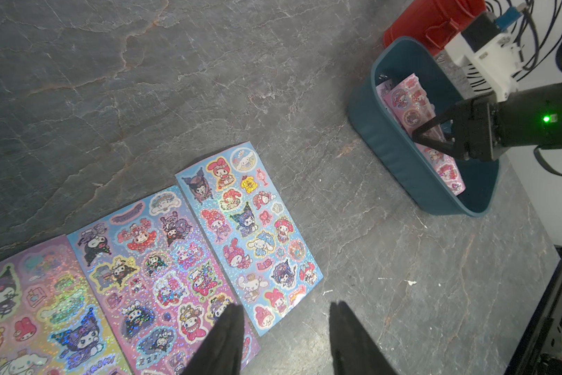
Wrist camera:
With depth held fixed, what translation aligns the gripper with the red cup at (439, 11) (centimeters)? Shift it 22.7 centimetres to the right and 14.0 centimetres up.
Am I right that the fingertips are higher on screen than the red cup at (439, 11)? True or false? False.
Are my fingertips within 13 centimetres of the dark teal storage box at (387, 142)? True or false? False
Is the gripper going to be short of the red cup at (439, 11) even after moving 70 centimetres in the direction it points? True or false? False
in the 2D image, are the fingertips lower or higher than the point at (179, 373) The fingertips are higher in the 2D image.
